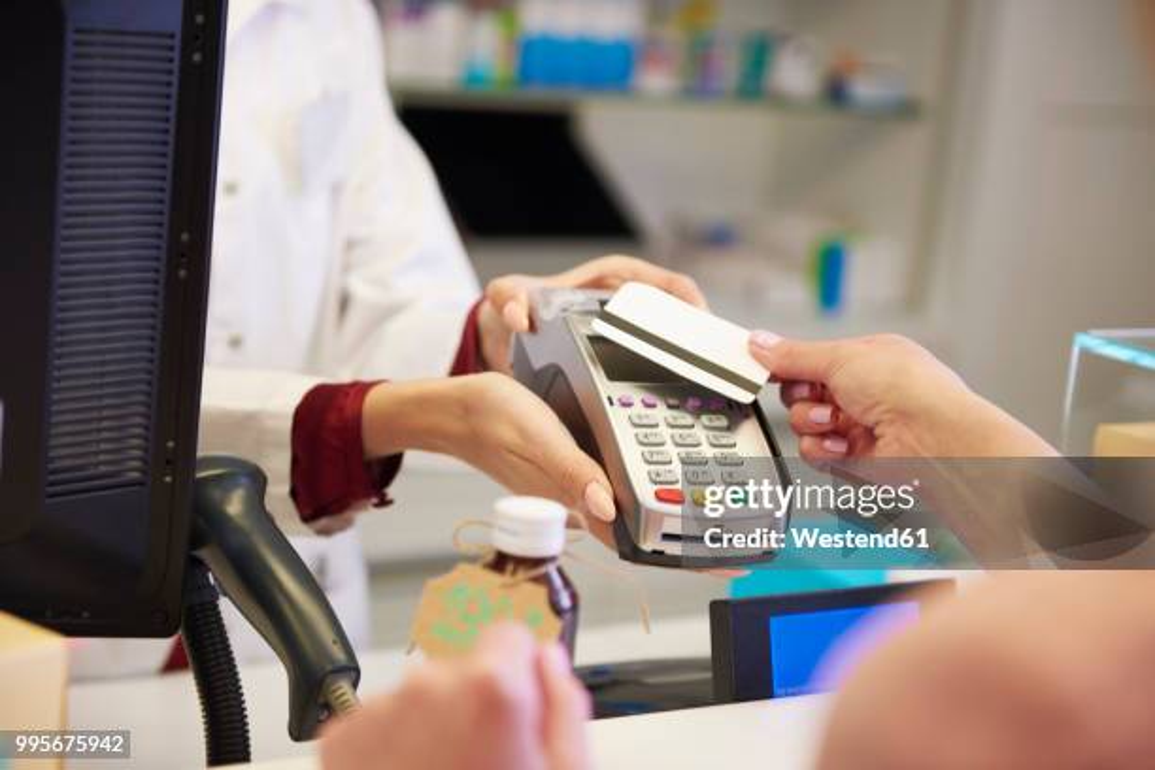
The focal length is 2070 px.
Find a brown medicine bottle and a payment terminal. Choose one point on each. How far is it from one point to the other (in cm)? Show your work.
Brown medicine bottle: at (536, 553), depth ~ 89.4 cm
Payment terminal: at (644, 431), depth ~ 98.1 cm
Gap across the image ~ 7.1 cm
Depth gap = 98.1 - 89.4 = 8.7 cm
Total distance = sqrt(gap across the image**2 + depth gap**2) = sqrt(7.1**2 + 8.7**2) = 11.2 cm
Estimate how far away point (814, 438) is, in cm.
108.8
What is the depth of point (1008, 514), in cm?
97.4
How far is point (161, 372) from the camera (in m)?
0.91
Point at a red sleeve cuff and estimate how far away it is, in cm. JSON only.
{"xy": [334, 453], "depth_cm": 115.1}
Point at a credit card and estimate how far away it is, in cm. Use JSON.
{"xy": [684, 340], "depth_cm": 101.6}
